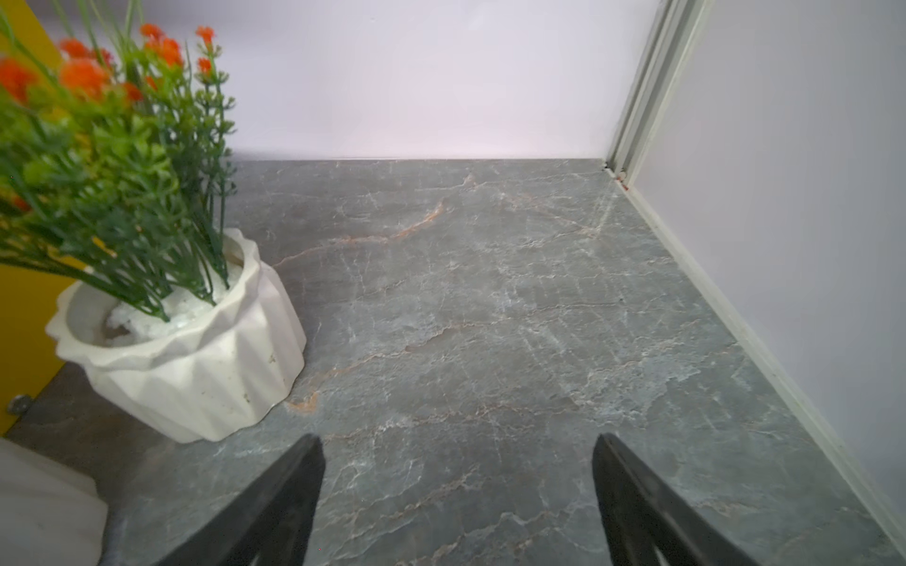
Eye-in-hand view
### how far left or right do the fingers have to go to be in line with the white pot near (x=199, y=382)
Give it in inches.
4.7 inches to the left

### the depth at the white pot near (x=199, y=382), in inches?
about 5.8 inches

